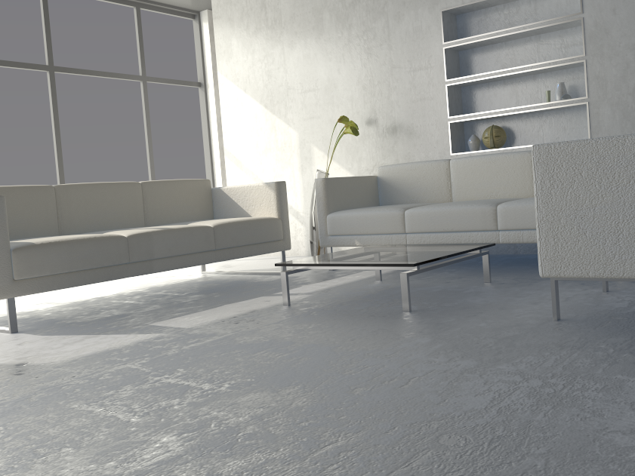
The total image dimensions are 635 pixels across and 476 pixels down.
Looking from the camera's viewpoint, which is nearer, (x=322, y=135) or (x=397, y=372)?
(x=397, y=372)

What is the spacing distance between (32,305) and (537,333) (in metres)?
2.82

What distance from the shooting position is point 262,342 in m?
2.28

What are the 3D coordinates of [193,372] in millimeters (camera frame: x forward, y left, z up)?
(1963, 359, -389)

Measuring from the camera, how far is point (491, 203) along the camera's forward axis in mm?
3563

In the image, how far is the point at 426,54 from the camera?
459cm

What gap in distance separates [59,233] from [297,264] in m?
1.52

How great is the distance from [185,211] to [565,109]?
2540 mm

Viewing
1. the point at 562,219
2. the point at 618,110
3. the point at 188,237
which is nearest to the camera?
the point at 562,219

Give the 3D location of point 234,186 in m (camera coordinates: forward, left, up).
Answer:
(4.43, 0.55, 0.34)

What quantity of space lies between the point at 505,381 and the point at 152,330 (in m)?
1.55

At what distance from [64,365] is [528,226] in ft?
7.52

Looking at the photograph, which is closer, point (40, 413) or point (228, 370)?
point (40, 413)

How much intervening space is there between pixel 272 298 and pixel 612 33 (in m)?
2.50

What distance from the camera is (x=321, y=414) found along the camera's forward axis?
1.49 metres

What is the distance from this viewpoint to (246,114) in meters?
5.71

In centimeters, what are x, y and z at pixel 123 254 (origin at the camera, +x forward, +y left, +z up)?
(329, 94, -8)

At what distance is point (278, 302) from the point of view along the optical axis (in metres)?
3.12

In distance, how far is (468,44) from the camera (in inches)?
175

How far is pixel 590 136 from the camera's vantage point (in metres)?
3.96

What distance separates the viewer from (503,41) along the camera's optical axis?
4426 mm

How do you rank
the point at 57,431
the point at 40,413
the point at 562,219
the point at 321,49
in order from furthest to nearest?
the point at 321,49
the point at 562,219
the point at 40,413
the point at 57,431

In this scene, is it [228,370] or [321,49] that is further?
[321,49]
